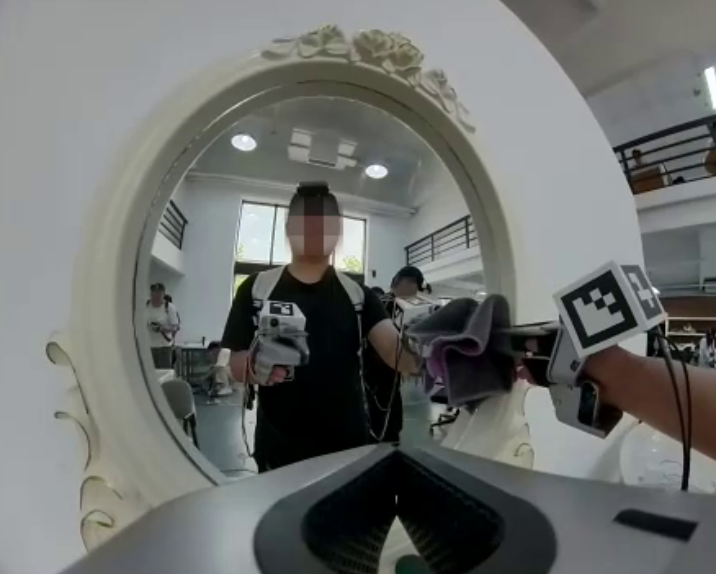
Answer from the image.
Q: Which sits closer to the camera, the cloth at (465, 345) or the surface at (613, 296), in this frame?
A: Going with the surface at (613, 296).
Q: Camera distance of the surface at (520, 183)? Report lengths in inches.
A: Depth: 13.9 inches.
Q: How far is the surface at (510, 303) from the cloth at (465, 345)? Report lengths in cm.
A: I'd say 12.7 centimeters.
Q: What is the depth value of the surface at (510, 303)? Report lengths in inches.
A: That's 12.7 inches.
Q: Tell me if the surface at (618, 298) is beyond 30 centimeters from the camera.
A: no
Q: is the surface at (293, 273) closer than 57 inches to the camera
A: yes
